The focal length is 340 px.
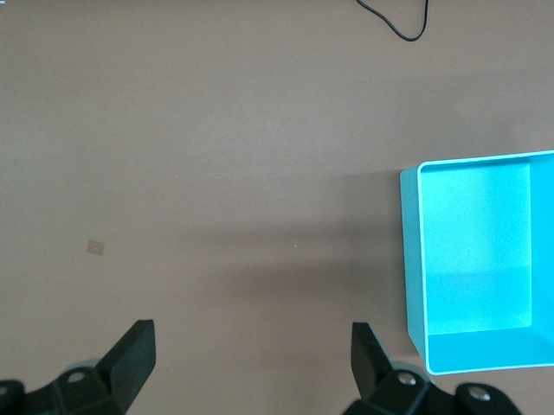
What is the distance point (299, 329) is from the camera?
595mm

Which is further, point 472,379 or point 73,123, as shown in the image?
point 472,379

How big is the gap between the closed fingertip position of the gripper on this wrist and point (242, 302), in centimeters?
44.3

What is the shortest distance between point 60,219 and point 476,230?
0.724 metres

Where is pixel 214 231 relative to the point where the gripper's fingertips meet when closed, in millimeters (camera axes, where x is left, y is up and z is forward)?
(101, 21, 416)

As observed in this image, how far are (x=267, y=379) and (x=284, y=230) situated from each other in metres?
0.276

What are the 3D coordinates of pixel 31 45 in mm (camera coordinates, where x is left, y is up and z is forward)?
(412, 273, 553)

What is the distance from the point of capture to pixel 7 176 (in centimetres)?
57.3

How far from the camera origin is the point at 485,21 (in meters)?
0.546

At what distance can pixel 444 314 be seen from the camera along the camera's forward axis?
59.0 centimetres

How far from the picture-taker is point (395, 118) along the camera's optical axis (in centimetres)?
56.1

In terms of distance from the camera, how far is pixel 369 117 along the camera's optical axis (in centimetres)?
56.1

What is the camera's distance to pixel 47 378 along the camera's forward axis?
1.989ft

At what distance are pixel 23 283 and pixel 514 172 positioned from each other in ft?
2.884

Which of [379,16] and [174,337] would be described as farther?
[174,337]

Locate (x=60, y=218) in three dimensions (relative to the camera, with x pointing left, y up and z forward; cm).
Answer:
(38.2, -1.6, 57.9)

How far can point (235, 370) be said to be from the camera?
1.978ft

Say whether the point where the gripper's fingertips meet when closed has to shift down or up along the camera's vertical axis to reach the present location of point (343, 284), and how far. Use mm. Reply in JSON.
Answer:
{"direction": "down", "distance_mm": 74}

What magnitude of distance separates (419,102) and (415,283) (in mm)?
299

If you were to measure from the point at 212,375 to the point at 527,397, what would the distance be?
1.876 feet

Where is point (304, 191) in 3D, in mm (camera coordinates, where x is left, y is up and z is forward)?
(-43, 30, 573)

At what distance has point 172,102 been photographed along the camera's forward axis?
0.560 metres

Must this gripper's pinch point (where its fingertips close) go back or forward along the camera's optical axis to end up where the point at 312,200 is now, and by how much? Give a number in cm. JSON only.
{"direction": "forward", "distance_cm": 41.0}

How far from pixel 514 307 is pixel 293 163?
18.41 inches
